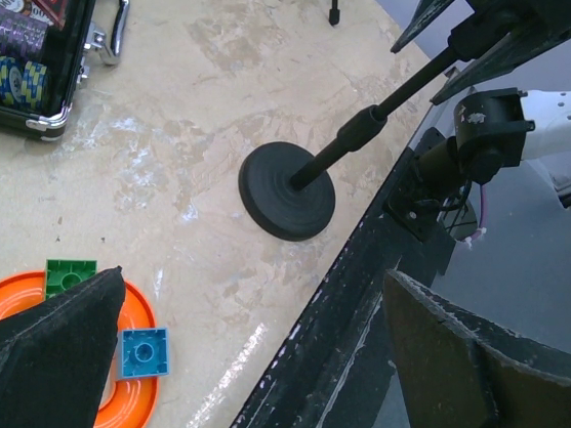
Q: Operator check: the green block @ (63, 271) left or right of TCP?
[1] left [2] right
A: 1
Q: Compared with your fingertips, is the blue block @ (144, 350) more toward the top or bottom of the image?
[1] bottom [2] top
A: 1
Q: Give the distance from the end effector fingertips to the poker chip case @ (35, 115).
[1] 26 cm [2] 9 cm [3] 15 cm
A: 1
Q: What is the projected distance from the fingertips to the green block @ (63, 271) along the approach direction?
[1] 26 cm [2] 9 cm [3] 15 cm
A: 2
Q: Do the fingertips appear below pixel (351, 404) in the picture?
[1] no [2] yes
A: 1
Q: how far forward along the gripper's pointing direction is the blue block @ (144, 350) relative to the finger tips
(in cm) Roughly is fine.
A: 5 cm
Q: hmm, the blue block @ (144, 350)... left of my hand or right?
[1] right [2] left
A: 2
